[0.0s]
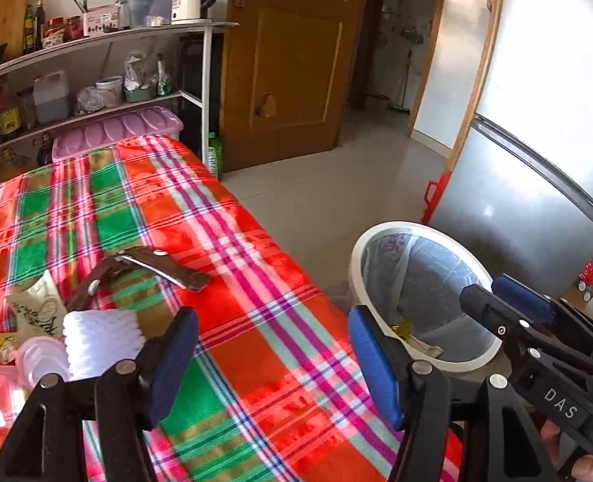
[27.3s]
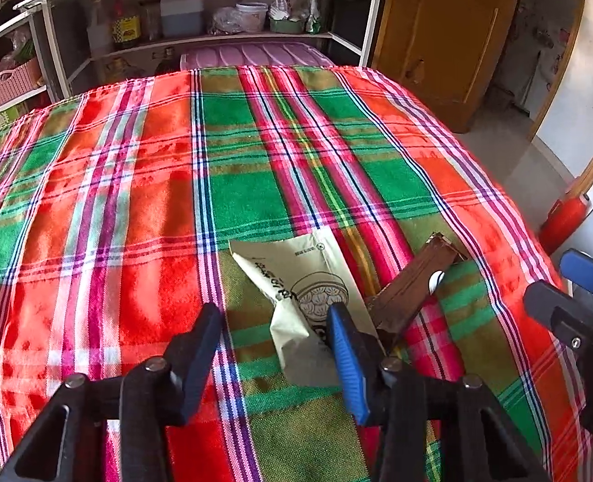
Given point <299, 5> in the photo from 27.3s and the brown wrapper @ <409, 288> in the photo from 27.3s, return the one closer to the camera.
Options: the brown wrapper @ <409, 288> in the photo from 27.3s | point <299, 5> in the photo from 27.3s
the brown wrapper @ <409, 288> in the photo from 27.3s

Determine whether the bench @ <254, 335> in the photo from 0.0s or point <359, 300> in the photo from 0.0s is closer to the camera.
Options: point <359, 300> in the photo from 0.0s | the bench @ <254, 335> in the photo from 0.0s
the bench @ <254, 335> in the photo from 0.0s

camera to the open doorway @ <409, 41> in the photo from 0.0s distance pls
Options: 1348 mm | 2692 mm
2692 mm

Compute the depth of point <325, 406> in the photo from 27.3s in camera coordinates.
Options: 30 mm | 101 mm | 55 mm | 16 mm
101 mm

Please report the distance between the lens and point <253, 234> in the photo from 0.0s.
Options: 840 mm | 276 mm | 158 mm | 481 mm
276 mm

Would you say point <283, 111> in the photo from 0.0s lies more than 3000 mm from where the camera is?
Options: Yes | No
No

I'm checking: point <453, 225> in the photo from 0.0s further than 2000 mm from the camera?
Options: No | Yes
No

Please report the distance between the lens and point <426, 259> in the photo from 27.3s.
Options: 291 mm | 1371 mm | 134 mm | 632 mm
134 mm

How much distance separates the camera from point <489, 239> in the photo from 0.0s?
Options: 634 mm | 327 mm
634 mm

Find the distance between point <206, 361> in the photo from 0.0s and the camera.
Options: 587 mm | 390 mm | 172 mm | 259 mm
172 mm

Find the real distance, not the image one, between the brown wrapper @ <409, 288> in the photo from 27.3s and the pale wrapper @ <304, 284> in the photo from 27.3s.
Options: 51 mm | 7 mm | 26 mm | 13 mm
51 mm

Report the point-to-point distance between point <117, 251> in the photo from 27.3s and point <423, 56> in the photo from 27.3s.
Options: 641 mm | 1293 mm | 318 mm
1293 mm

